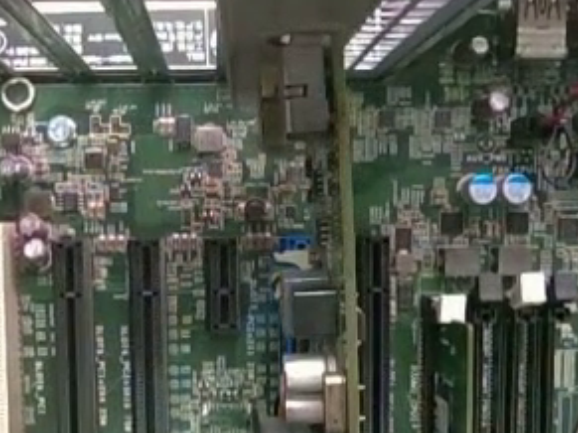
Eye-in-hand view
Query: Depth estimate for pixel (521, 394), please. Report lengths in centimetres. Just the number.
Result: 22.1
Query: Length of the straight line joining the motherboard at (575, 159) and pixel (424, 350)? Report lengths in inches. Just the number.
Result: 2.6
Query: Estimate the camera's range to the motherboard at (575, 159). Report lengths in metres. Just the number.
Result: 0.210
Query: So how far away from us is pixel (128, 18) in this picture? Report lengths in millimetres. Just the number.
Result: 154
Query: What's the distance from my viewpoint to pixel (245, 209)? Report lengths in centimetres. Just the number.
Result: 21.6
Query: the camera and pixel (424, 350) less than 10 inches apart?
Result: Yes.
